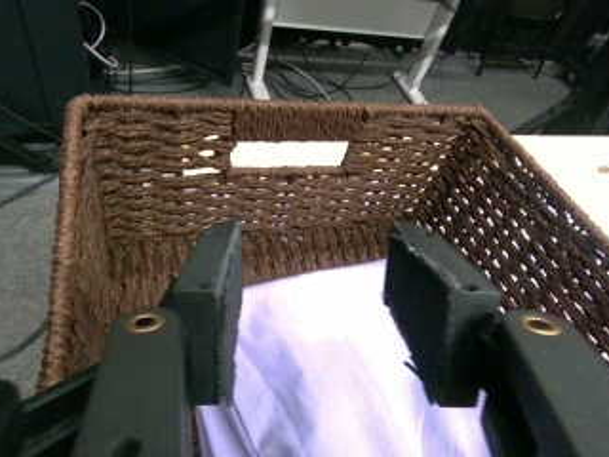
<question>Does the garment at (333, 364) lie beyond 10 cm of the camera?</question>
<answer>yes</answer>
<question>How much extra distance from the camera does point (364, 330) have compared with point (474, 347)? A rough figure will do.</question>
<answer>18 cm</answer>
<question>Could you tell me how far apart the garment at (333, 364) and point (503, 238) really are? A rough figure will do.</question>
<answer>14 cm</answer>
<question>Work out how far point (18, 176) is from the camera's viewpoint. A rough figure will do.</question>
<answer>113 cm</answer>
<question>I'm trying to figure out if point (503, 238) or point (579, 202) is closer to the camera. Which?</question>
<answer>point (503, 238)</answer>
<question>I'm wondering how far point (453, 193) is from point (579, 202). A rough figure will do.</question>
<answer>24 cm</answer>
